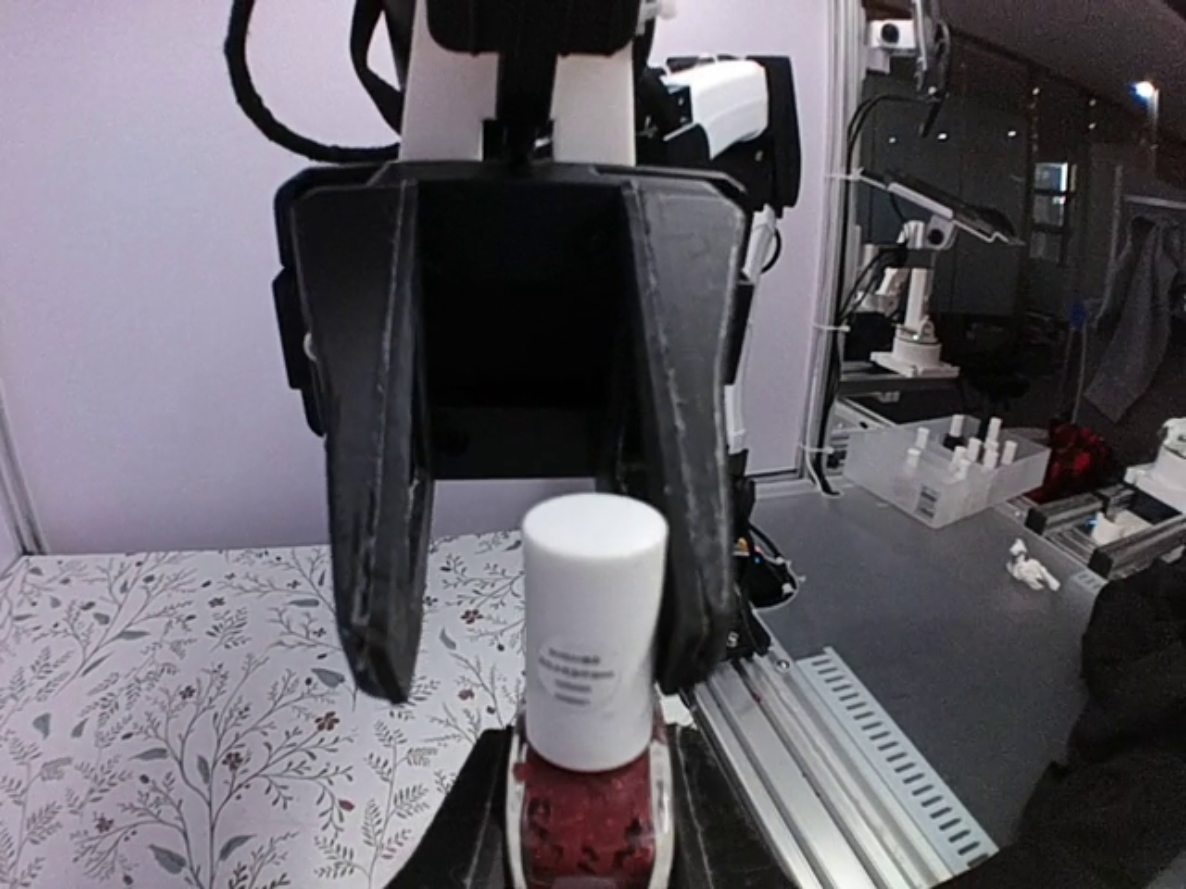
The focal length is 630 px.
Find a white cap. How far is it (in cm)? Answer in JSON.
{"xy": [595, 547], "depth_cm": 6.0}
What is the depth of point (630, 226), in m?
0.099
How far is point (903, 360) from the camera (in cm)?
126.5
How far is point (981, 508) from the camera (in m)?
0.686
